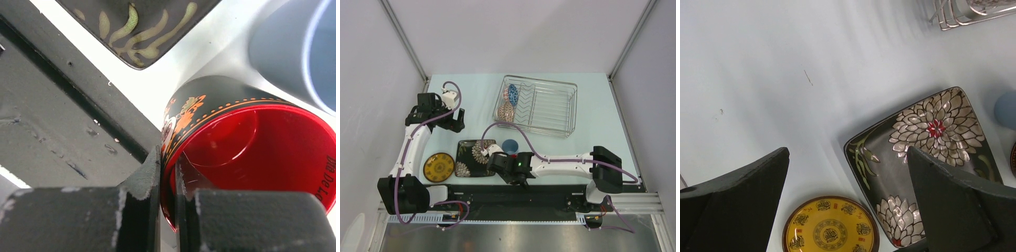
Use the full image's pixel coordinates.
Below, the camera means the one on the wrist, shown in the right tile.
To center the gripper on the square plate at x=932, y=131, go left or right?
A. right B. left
A. right
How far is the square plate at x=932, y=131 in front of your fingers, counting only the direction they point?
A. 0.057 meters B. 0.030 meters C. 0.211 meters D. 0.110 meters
D. 0.110 meters
